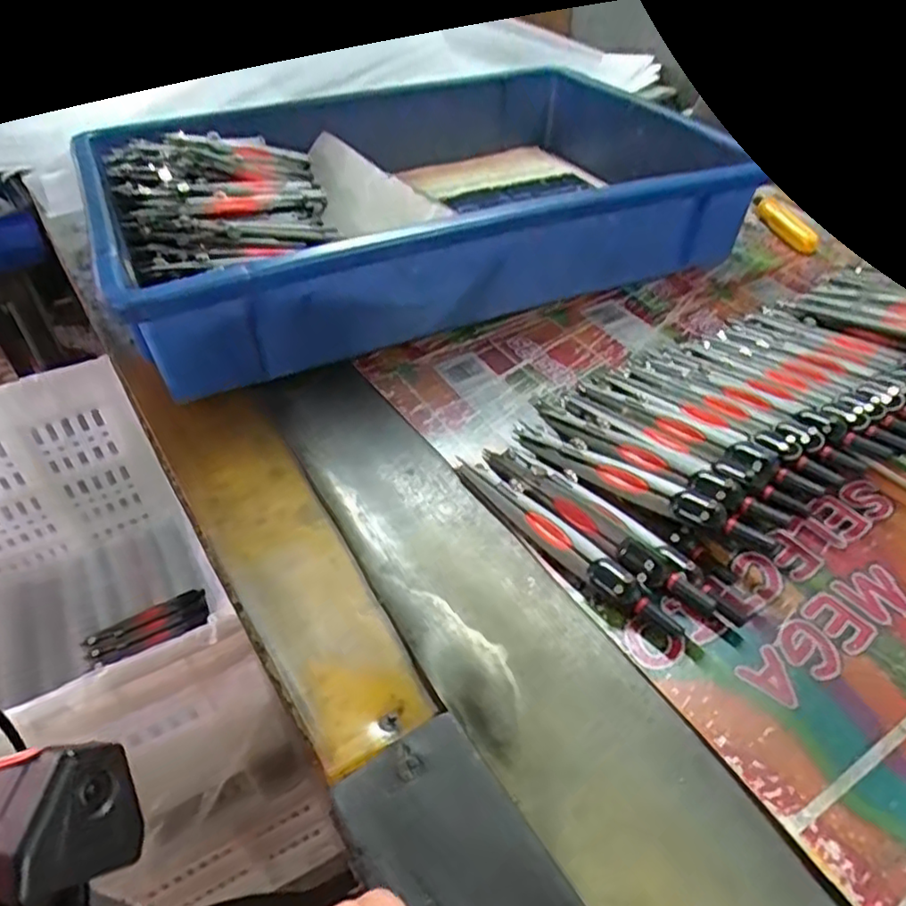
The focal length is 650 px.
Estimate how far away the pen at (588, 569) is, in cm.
28.5
